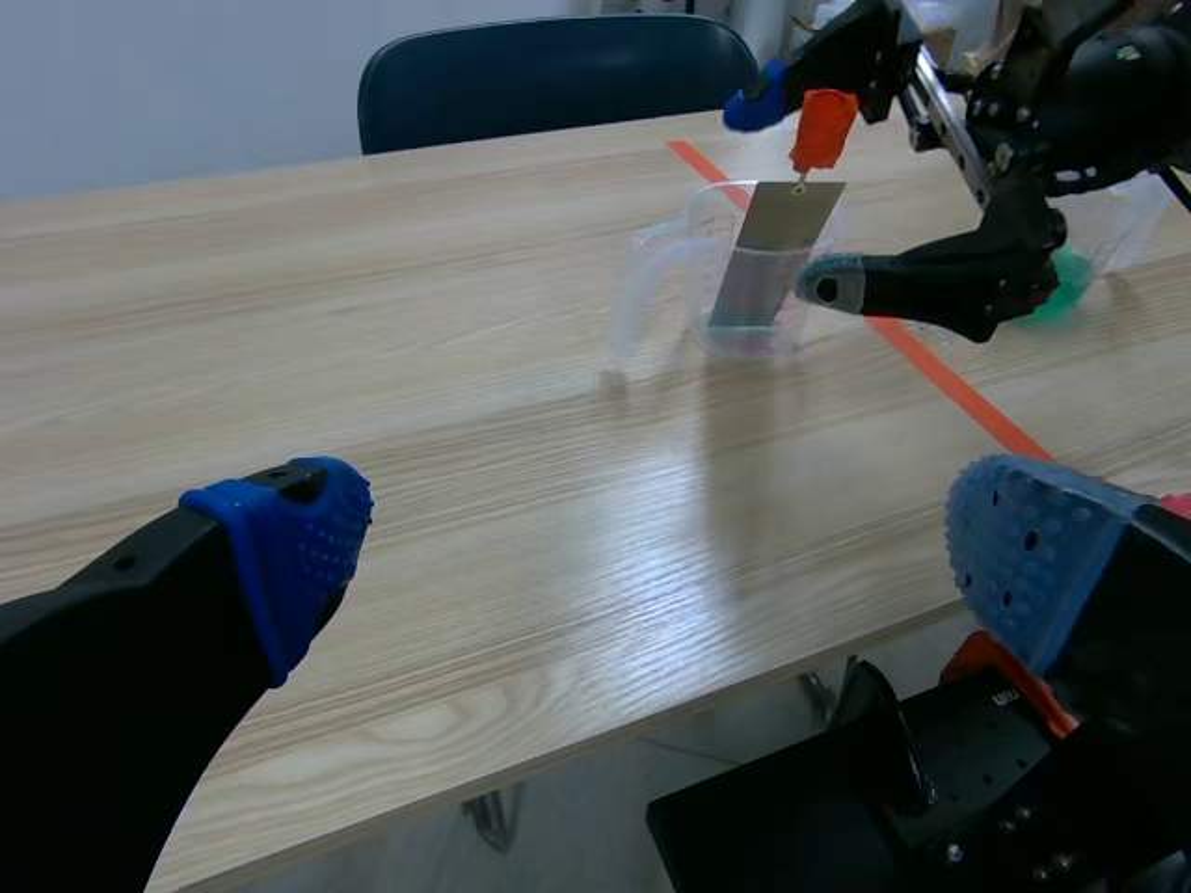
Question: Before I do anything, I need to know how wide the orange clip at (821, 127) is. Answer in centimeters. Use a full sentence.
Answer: Measured across, the orange clip at (821, 127) comes to 2.2 cm.

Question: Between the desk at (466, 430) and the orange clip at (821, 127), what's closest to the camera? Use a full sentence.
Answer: Out of the desk at (466, 430) and the orange clip at (821, 127), closest to the camera is the orange clip.

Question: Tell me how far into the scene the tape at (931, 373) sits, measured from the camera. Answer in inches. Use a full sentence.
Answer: The estimated depth of the tape at (931, 373) from the camera is 18.2 in.

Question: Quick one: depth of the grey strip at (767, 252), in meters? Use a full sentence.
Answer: The distance from the camera to the grey strip at (767, 252) is 0.396 m.

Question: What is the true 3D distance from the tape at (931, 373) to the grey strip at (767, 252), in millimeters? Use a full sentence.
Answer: Taking depth into account, the tape at (931, 373) and the grey strip at (767, 252) are 149 mm apart.

